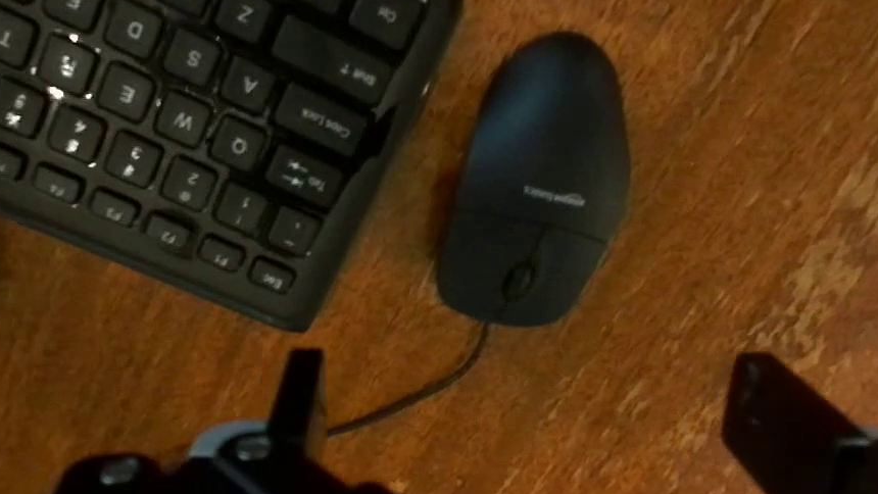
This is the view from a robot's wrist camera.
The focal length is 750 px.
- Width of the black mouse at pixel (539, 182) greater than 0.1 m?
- no
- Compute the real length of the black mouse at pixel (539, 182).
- 0.106 m
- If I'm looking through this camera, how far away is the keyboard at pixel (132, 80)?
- 0.235 m
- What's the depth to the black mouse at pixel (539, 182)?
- 0.249 m
